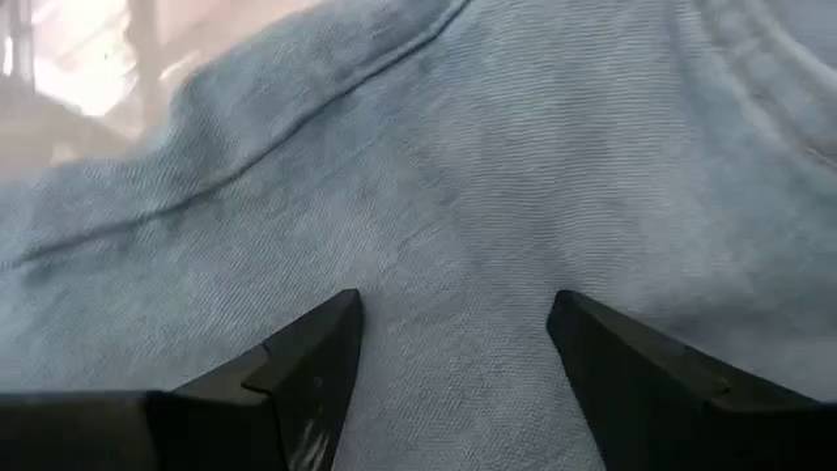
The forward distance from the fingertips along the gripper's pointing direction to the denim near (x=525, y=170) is 1.7 centimeters.
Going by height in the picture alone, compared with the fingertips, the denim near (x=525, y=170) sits higher.
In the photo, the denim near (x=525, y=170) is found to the right of the gripper.
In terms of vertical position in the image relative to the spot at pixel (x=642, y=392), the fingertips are further up.
